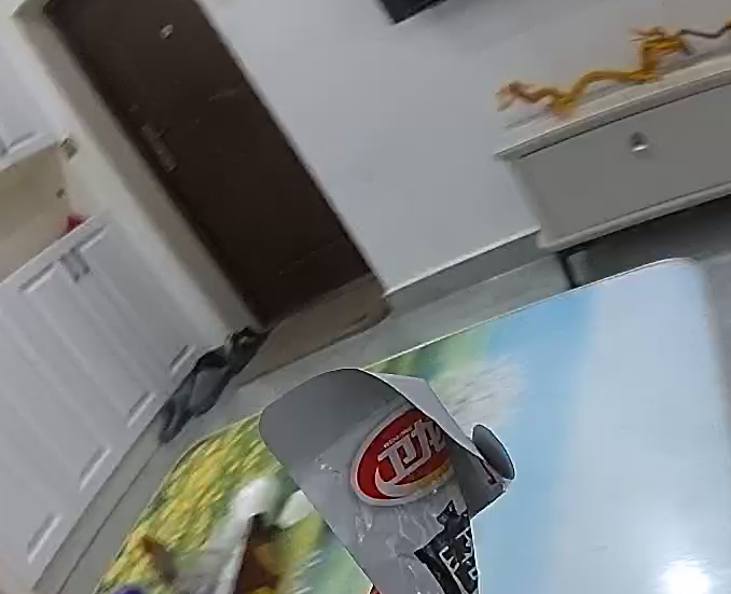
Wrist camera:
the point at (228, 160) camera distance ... 284.7 centimeters.
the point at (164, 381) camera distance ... 277.8 centimeters.
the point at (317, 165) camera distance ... 206.5 centimeters.
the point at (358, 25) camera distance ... 180.6 centimeters.
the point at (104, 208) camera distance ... 288.1 centimeters.
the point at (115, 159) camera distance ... 282.2 centimeters.
